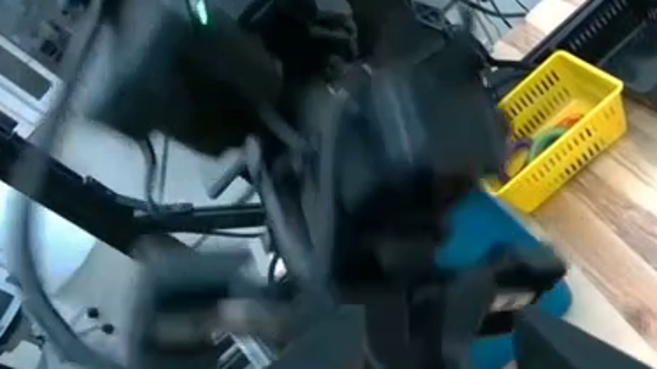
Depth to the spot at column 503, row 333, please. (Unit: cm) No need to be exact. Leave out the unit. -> 26
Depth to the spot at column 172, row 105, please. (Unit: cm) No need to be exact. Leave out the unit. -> 22
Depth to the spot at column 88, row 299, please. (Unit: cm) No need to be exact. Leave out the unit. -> 347
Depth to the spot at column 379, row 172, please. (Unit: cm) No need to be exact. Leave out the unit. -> 19
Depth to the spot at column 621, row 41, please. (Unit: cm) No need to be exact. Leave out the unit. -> 61
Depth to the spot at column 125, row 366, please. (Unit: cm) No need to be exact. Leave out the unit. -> 19
